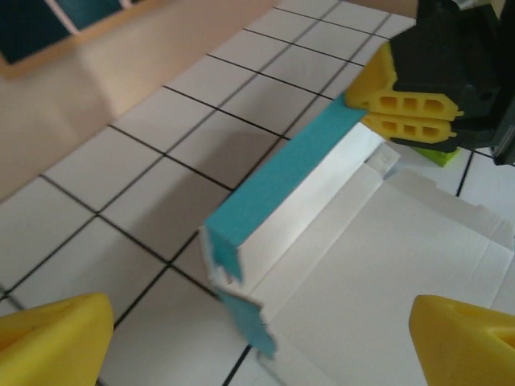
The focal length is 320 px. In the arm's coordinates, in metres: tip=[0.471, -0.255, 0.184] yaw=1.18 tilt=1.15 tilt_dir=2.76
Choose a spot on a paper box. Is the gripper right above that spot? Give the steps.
Paper box: pixel (323, 249)
Spot straight below the gripper: below the image
Gap right in the image: about 0.055 m
Gap up in the image: about 0.116 m
Image right, in the arm's axes = (cos(yaw), sin(yaw)) = (cos(1.18), sin(1.18)) = (0.381, 0.925)
Image up, in the arm's axes = (-sin(yaw), cos(yaw)) = (-0.925, 0.381)
Move = gap right * image right + gap up * image up = 0.055 * (0.381, 0.925) + 0.116 * (-0.925, 0.381) = (-0.086, 0.095) m
New position = tip + move = (0.471, -0.255) + (-0.086, 0.095) = (0.385, -0.160) m
Distance to move = sqrt((-0.086)^2 + 0.095^2) = 0.128 m
Lined up (within 0.02 m)? 0.128 >= 0.02, so no
